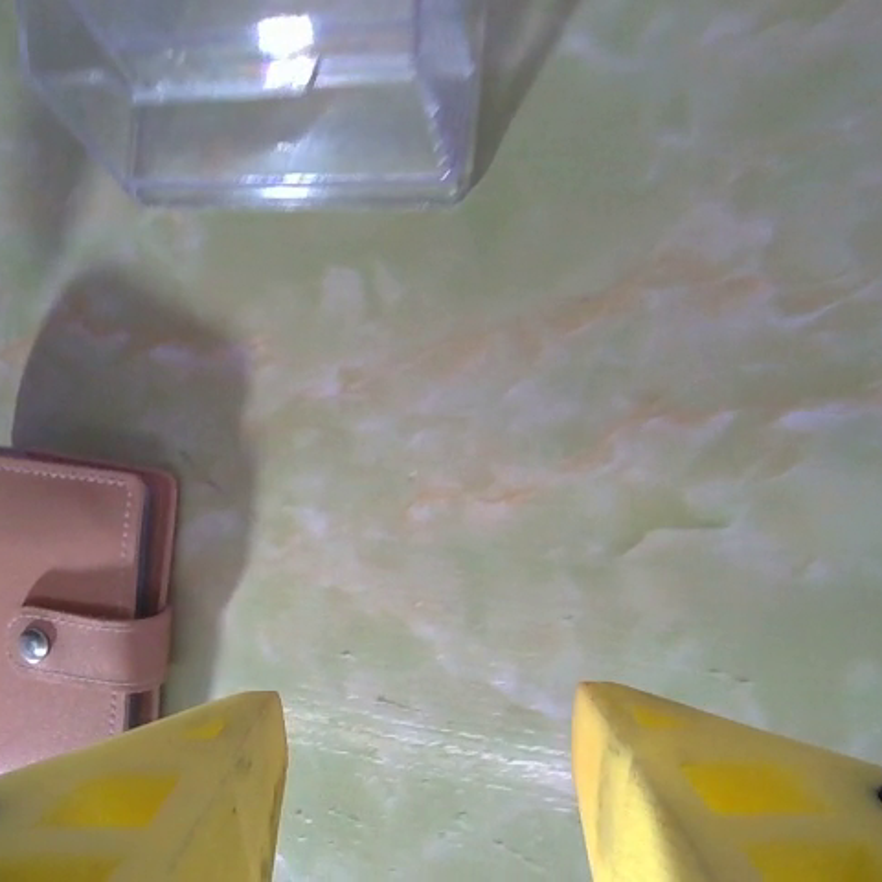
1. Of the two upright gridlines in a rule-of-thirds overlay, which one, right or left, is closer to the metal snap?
left
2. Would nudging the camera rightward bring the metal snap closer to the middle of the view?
no
